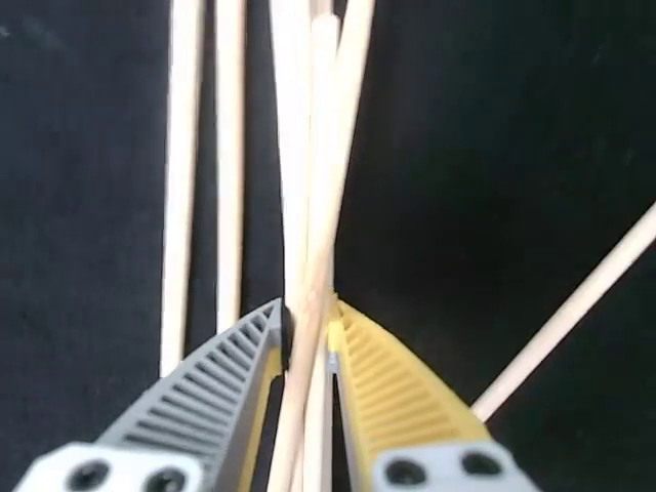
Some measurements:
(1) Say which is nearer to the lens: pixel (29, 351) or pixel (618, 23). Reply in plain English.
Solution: Pixel (618, 23) is the nearer one.
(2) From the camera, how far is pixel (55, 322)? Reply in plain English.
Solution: It's roughly 5.4 in from the lens.
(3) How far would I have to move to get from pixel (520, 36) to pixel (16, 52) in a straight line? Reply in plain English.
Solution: approx 4.6 in
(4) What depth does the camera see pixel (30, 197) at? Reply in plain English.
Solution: Pixel (30, 197) sits about 4.8 in away.
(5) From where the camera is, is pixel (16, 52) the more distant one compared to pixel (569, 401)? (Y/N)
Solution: N
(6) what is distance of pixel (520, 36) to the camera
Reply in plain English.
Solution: Pixel (520, 36) sits about 4.2 in away.
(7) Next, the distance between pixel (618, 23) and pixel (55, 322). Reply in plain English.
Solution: approx 6.5 in
